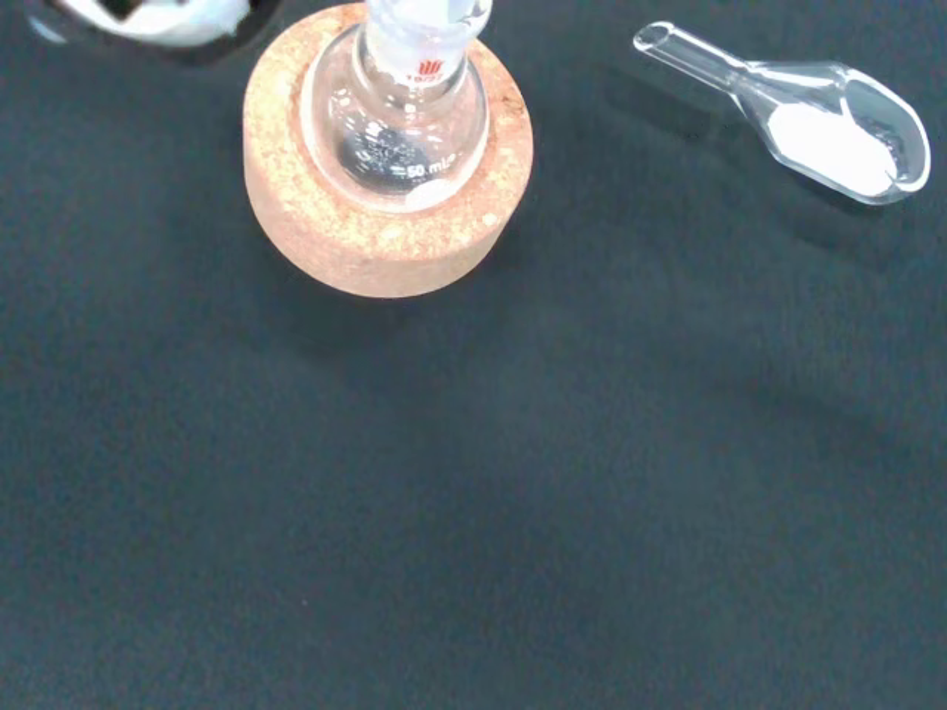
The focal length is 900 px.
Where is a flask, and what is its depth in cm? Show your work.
Pixel: (395, 119)
Endpoints: (302, 107), (487, 107)
Size in pixels = 487 − 302 = 185 px
Real size ≈ 4.8 cm
Distance from the camera = focal length × real size ÷ size in pixels = 900 × 4.8 ÷ 185 = 23.4 cm
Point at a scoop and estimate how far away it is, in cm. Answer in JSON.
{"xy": [805, 124], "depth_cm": 30.2}
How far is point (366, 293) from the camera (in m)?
0.258
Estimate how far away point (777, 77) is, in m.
0.297
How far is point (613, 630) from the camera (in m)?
0.248
